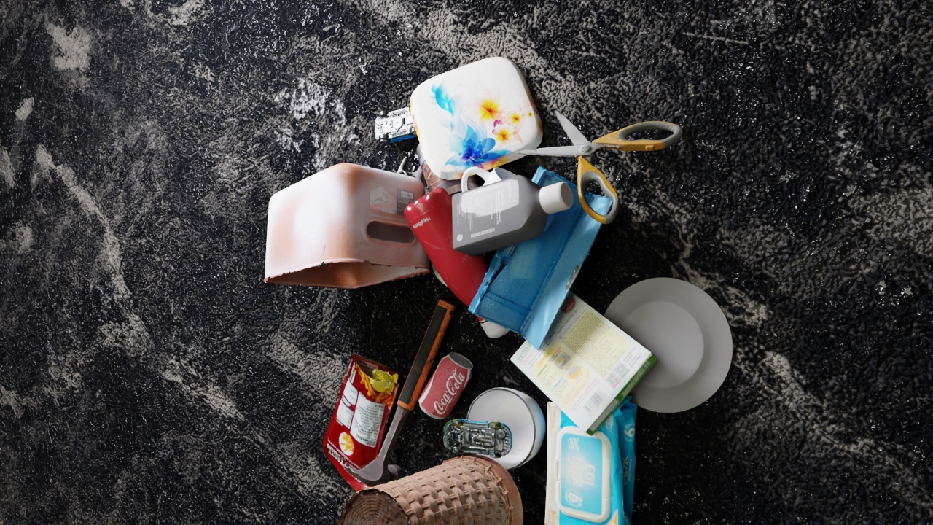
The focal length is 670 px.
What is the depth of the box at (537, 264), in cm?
91.8
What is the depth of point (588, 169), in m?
0.894
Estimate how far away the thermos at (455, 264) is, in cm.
99.5
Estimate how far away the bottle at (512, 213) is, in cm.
90.4
